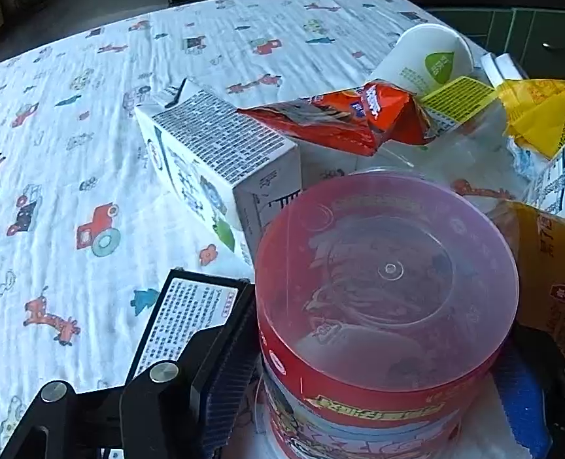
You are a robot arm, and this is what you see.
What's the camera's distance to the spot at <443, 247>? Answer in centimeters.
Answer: ~8.1 cm
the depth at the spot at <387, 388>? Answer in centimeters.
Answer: ~6.4 cm
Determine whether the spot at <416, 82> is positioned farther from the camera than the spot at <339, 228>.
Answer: yes
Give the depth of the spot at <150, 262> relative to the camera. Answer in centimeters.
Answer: ~22.9 cm
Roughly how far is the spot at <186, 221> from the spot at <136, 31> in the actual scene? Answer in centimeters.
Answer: ~37.5 cm
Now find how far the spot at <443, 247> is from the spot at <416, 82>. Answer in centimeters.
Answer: ~20.1 cm
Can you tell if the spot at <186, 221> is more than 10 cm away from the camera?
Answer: yes
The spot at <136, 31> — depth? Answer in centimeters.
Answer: ~47.9 cm
